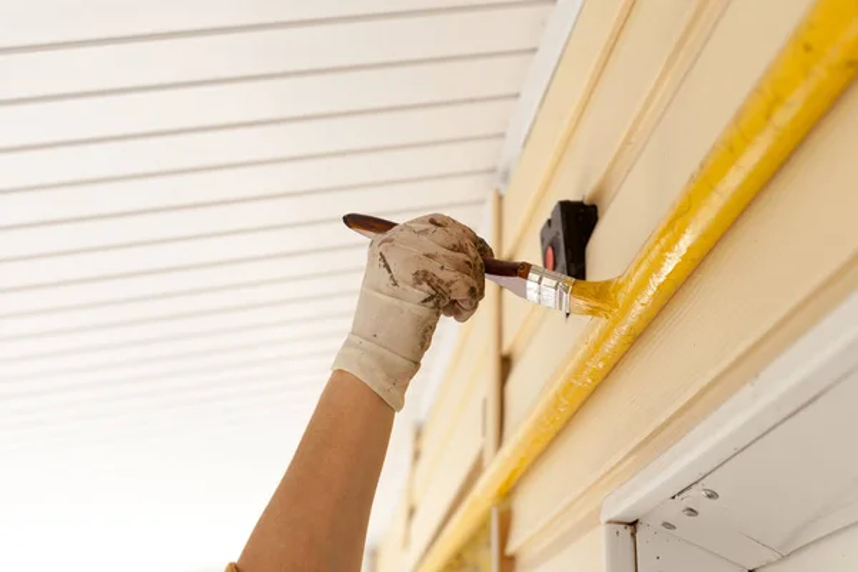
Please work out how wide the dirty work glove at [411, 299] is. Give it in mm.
96 millimeters
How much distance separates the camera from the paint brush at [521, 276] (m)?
1.114 meters
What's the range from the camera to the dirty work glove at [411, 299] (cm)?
113.4 centimeters
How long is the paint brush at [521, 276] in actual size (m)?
0.240 meters
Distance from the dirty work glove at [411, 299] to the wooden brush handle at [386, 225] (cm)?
8.5 centimeters
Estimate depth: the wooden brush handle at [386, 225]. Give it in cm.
118.2 centimeters
